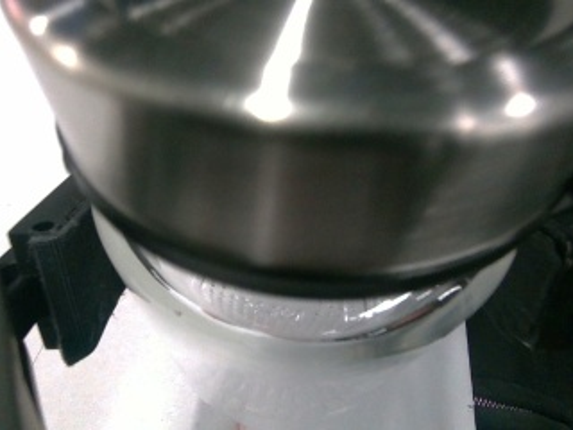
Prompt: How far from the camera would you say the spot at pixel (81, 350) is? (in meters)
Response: That's 0.078 meters.

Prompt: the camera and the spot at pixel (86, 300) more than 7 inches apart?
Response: no

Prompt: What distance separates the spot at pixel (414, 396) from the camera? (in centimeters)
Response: Close to 18.6 centimeters.

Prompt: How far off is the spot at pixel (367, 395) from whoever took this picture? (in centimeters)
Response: That's 18.2 centimeters.

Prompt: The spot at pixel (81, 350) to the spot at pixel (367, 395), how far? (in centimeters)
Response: ~14.3 centimeters

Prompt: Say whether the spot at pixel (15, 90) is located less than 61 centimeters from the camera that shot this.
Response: yes

